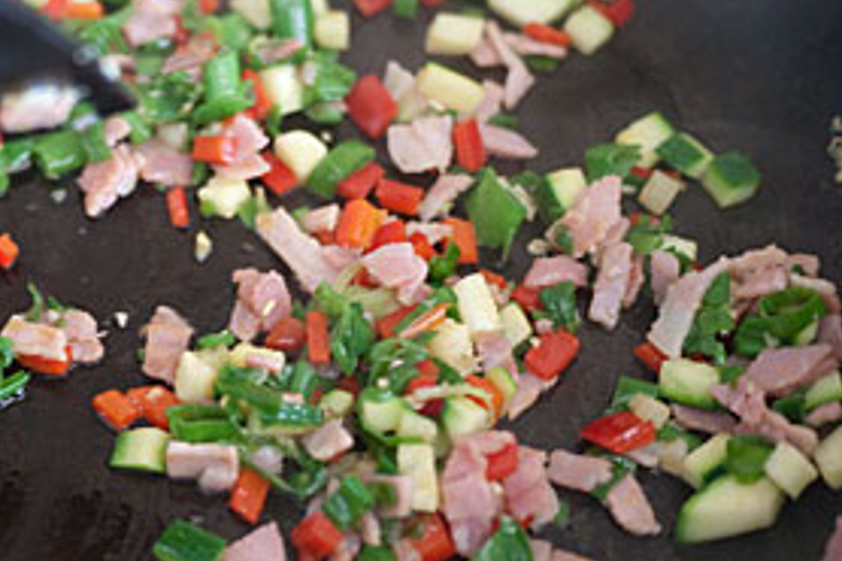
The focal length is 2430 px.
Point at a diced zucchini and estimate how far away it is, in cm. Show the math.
Location: (728, 510)
Edges: (676, 529), (779, 495)
Size in the image = √((779 - 676)² + (529 - 495)²) = 108 px
True size ≈ 1.8 cm
Depth = focal length · true size / size in the image = 2430 · 1.8 / 108 = 40.5 cm
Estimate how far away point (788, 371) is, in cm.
42.1
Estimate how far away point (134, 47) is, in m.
0.481
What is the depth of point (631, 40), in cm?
48.0
